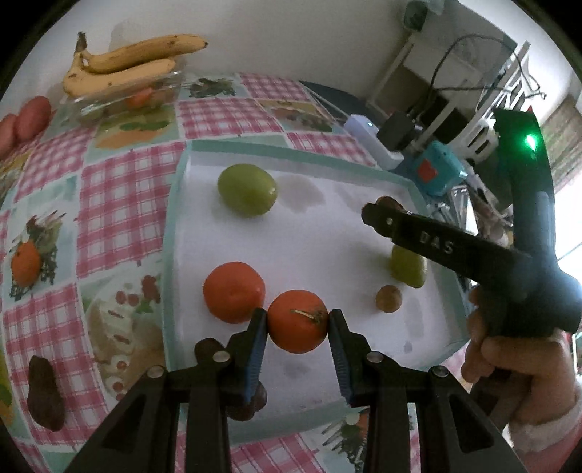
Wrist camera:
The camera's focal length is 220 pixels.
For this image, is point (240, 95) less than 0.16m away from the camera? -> No.
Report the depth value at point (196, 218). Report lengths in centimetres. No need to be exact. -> Approximately 17cm.
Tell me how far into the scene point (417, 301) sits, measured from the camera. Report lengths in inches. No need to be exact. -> Roughly 9in from the viewpoint.
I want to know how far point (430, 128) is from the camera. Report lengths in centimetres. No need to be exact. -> 39cm or so.
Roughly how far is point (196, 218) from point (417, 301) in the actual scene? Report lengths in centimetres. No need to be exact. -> Somewhere around 24cm.
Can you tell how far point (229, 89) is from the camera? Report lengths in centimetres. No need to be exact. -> Roughly 29cm from the viewpoint.
